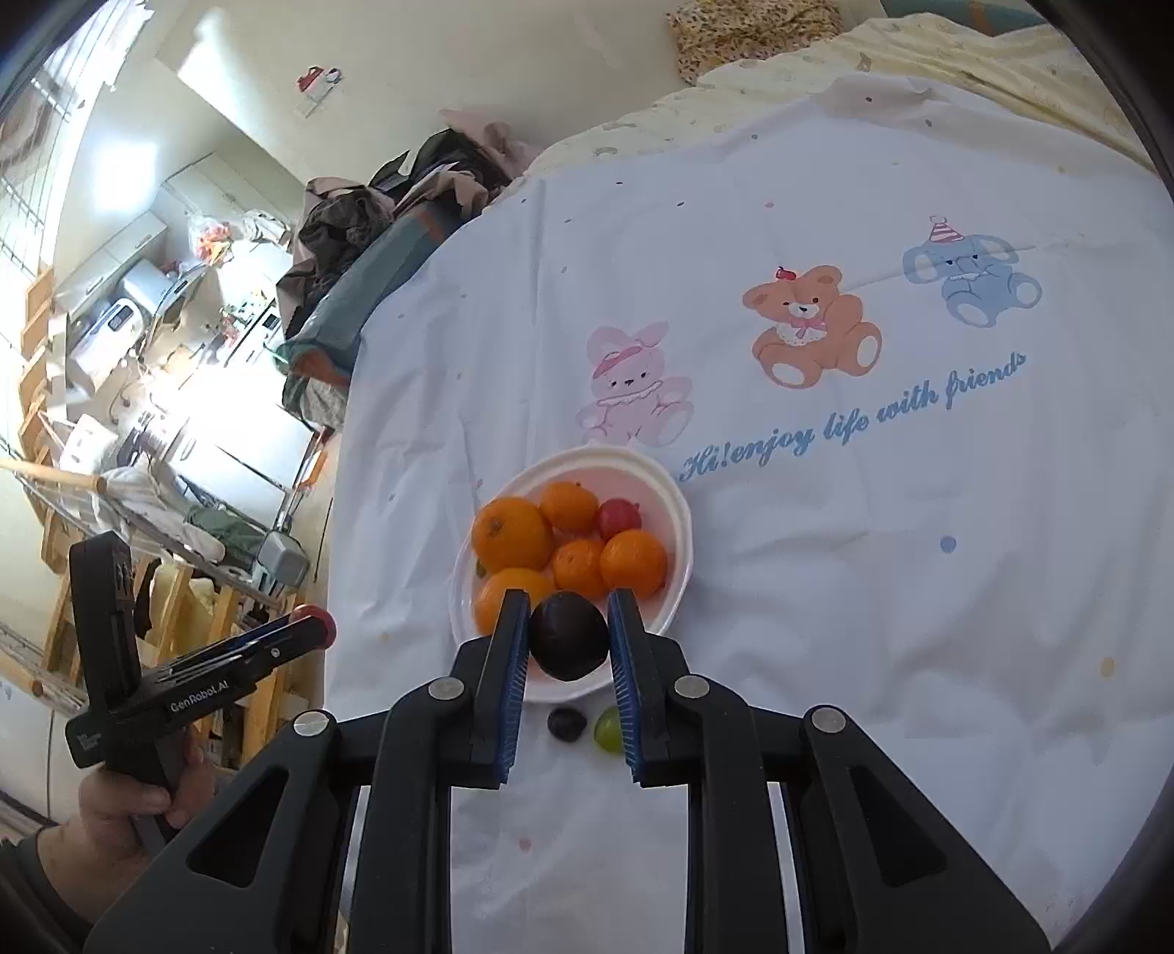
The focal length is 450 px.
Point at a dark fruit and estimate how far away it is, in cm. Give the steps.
Location: (569, 630)
Edges: (542, 600), (592, 671)
Span in the image = √((592 - 542)² + (671 - 600)²) = 87 px
Actual span ≈ 2.3 cm
Distance from the camera = focal length · actual span / span in the image = 450 · 2.3 / 87 = 11.9 cm
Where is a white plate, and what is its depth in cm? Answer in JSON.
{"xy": [609, 472], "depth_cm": 34.8}
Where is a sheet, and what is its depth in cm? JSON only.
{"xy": [907, 293], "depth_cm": 25.6}
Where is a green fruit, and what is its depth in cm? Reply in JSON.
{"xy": [609, 737], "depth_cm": 23.0}
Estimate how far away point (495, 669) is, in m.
0.09
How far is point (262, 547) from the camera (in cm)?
175.7
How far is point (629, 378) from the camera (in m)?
0.40
